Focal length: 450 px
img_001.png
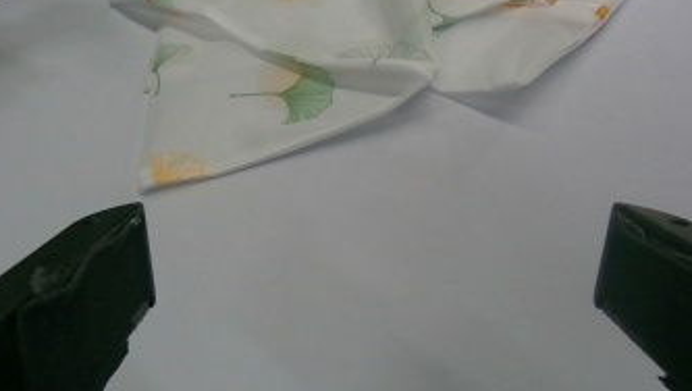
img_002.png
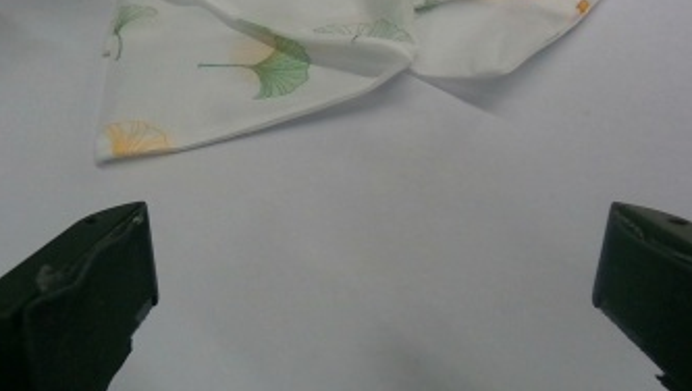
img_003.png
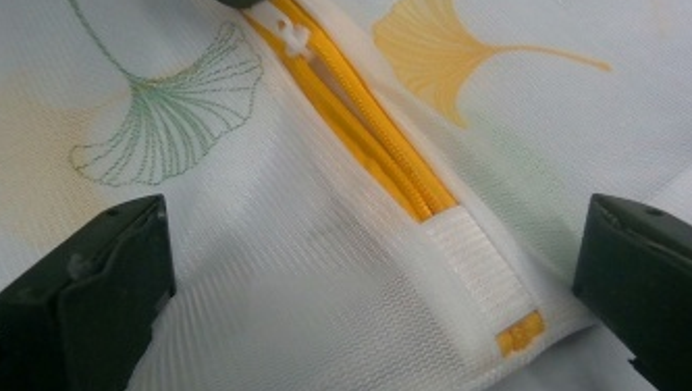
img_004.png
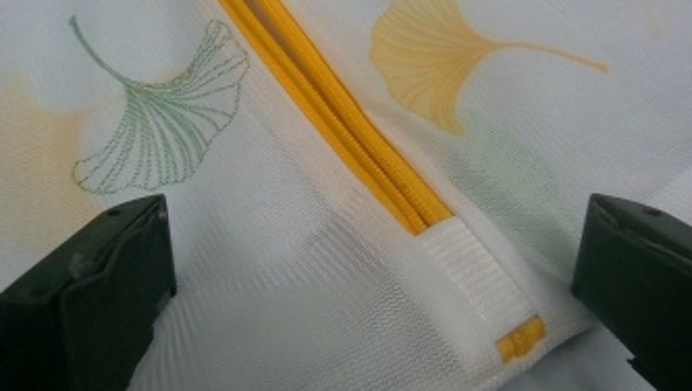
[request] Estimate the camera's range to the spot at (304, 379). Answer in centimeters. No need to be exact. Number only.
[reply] 8
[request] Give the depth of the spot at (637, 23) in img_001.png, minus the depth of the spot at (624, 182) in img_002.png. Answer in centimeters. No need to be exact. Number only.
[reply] 6
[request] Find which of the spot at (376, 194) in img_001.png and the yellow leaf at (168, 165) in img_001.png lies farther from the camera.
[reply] yellow leaf at (168, 165) in img_001.png
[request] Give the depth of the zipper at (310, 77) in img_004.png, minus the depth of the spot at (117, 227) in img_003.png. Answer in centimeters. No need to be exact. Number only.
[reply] 5
